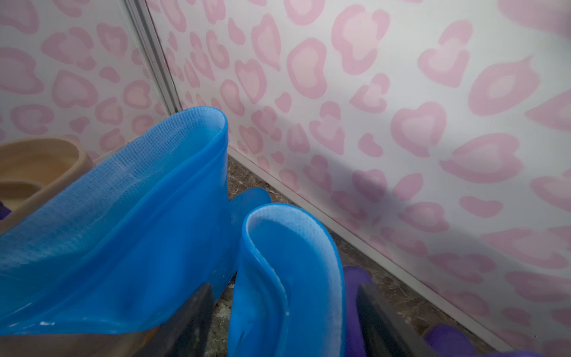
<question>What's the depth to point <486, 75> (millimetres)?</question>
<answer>180mm</answer>
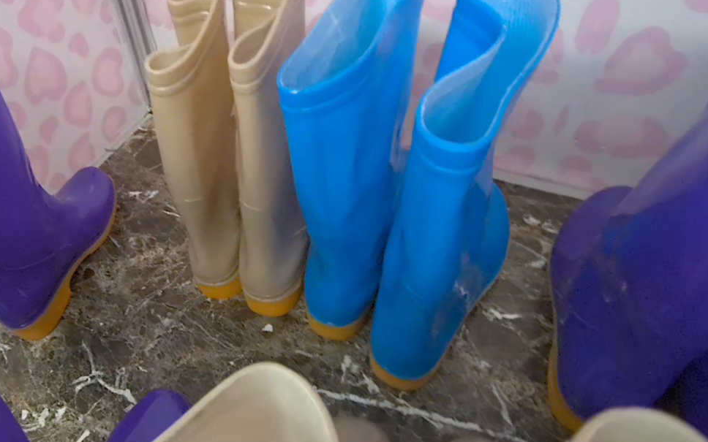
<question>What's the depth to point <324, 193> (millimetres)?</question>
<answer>342mm</answer>
